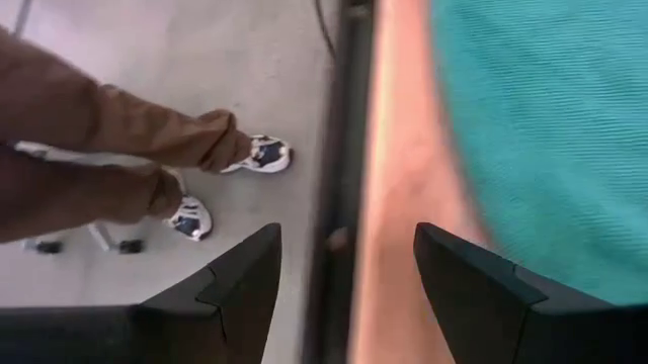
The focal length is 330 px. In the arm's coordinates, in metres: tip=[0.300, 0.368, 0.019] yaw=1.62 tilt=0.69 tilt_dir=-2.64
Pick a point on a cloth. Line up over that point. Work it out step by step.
Cloth: pixel (543, 65)
Going straight down, the gripper lands at: (366, 243)
Gap right in the image ≈ 0.069 m
Gap up in the image ≈ 0.065 m
Image right, in the arm's axes = (cos(yaw), sin(yaw)) = (cos(1.62), sin(1.62)) = (-0.049, 0.999)
Image up, in the arm's axes = (-sin(yaw), cos(yaw)) = (-0.999, -0.049)
Move = gap right * image right + gap up * image up = 0.069 * (-0.049, 0.999) + 0.065 * (-0.999, -0.049) = (-0.068, 0.066) m
Goal = tip + move = (0.300, 0.368) + (-0.068, 0.066) = (0.232, 0.434) m
Length of the move = sqrt((-0.068)^2 + 0.066^2) = 0.095 m
Lined up before the move (within 0.02 m)? 0.095 >= 0.02, so no
